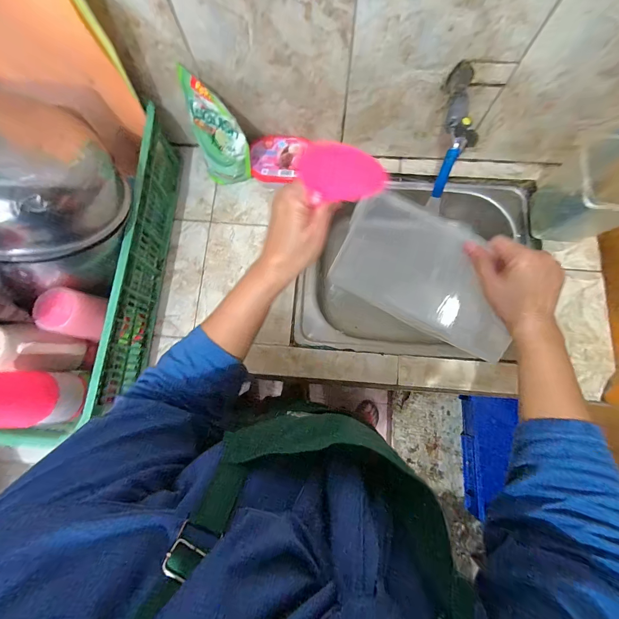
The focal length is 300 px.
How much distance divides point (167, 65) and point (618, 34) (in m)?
0.659

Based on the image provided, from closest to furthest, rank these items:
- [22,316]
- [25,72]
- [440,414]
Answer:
[22,316], [25,72], [440,414]

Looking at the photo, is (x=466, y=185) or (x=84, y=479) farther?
(x=466, y=185)

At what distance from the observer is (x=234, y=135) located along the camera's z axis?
0.525m

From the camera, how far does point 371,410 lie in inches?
49.81

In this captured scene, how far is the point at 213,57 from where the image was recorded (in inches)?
18.36

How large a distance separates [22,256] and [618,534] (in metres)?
0.699

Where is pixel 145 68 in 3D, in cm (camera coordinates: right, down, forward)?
(-27.2, -40.0, 49.3)

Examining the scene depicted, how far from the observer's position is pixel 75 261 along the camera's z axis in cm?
44.3

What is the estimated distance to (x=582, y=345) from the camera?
549 millimetres

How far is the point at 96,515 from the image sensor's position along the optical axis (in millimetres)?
173

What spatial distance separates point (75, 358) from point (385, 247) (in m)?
0.658

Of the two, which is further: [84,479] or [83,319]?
[83,319]

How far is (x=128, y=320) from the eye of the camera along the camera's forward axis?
0.514m

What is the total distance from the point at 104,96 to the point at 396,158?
1.823 feet

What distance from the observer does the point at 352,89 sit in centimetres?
50.3

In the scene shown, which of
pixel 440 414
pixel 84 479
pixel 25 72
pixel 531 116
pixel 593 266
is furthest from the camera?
pixel 440 414

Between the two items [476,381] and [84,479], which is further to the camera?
[476,381]

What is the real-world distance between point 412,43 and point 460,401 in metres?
1.167

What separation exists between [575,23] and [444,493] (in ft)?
4.319

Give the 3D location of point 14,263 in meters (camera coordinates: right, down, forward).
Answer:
(-0.388, -0.060, 0.392)

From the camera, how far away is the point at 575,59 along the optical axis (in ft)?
1.426

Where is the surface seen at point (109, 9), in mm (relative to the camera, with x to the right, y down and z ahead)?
(-280, -419, 416)
